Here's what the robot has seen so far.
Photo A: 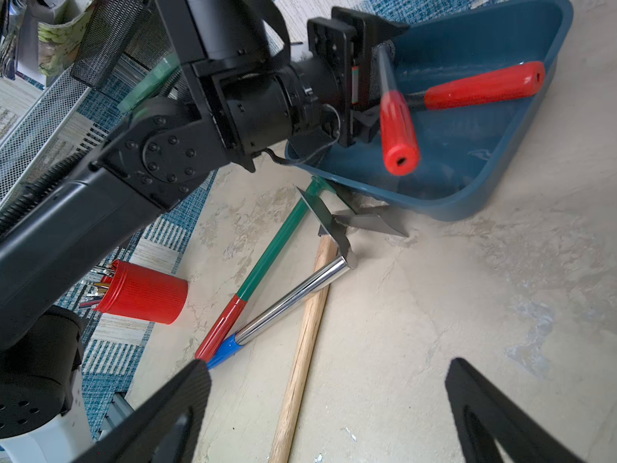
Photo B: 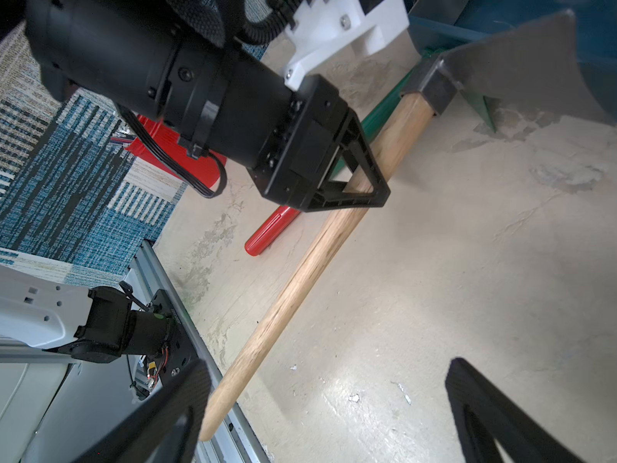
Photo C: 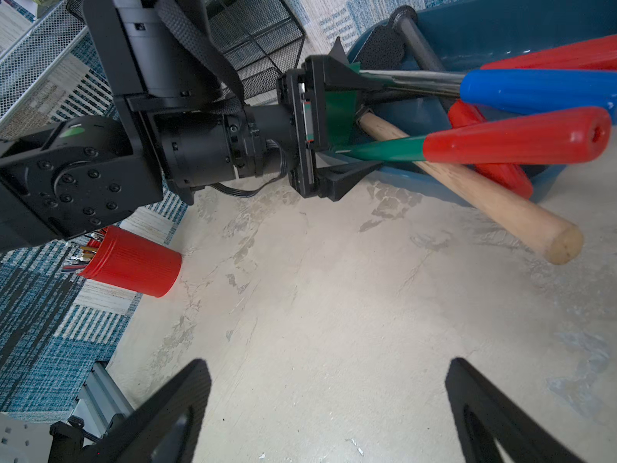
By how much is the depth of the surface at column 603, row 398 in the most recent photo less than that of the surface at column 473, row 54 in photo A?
17.7cm
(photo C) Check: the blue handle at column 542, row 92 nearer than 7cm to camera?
no
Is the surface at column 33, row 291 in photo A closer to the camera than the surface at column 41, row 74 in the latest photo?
yes
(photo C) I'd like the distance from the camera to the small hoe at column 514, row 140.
13.9cm
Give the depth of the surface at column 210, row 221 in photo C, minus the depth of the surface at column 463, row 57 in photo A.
28.3cm
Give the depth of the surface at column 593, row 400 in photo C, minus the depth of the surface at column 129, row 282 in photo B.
-49.5cm
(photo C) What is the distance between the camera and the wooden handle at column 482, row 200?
17.7cm
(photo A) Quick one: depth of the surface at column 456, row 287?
27.0cm
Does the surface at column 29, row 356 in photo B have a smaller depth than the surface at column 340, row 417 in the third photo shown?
no
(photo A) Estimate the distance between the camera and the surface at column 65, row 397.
28.3cm
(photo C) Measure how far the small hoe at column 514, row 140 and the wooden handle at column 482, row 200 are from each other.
4.8cm
